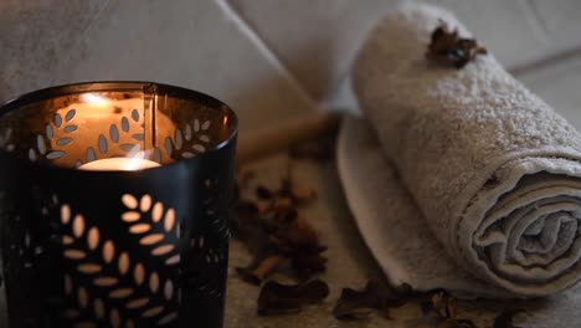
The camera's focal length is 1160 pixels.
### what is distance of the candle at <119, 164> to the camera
43.3 centimetres

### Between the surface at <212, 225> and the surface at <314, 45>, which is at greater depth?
the surface at <314, 45>

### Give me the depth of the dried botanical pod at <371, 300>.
47.8 centimetres

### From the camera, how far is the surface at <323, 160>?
62.5 centimetres

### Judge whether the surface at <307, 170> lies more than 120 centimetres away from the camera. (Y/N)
N

